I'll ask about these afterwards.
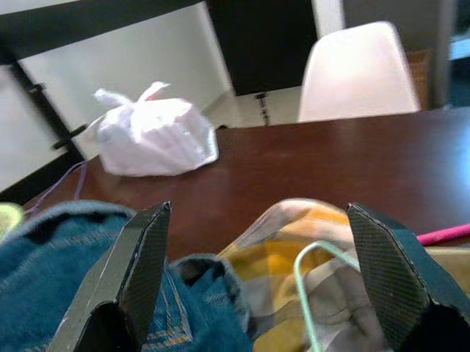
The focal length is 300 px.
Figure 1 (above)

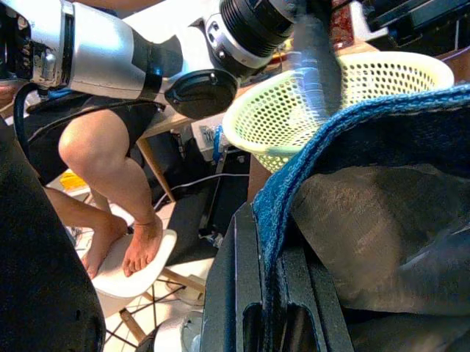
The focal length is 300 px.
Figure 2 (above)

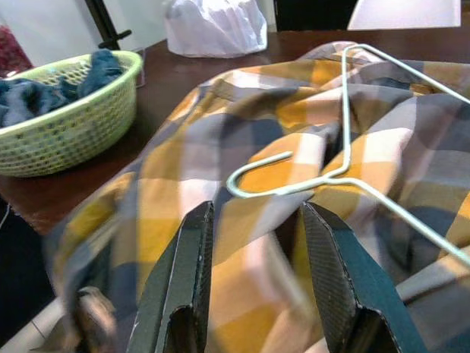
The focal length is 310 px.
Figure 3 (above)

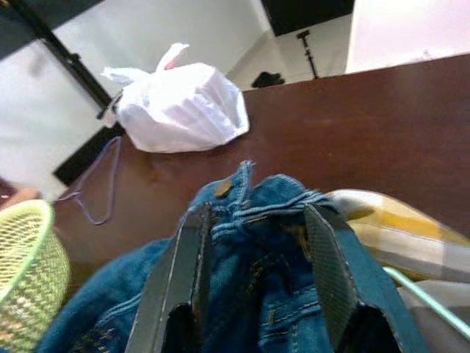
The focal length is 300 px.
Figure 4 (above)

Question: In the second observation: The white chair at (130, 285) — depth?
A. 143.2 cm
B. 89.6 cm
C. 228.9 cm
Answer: B. 89.6 cm

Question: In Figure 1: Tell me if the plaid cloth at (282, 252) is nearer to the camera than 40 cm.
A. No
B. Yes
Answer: B. Yes

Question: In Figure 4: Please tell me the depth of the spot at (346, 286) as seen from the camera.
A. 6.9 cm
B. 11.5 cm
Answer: A. 6.9 cm

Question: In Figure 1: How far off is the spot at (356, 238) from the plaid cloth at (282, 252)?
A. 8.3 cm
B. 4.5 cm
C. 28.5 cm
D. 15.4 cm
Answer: D. 15.4 cm

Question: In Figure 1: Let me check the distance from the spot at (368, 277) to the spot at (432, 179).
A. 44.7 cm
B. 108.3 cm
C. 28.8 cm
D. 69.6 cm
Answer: C. 28.8 cm

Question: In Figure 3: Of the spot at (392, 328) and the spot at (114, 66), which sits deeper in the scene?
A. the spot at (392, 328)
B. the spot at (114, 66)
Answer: B. the spot at (114, 66)

